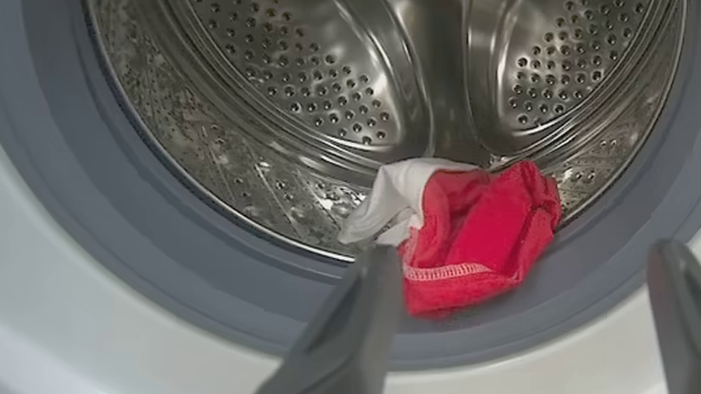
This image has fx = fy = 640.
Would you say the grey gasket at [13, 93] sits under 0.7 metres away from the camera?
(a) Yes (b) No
a
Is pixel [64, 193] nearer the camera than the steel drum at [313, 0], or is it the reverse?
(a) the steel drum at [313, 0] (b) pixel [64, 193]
b
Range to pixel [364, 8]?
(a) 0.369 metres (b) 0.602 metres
b
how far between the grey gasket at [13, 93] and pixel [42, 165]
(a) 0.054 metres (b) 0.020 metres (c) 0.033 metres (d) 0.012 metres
c
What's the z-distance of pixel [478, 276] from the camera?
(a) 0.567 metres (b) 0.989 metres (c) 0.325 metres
c
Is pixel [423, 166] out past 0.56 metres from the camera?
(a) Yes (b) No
b
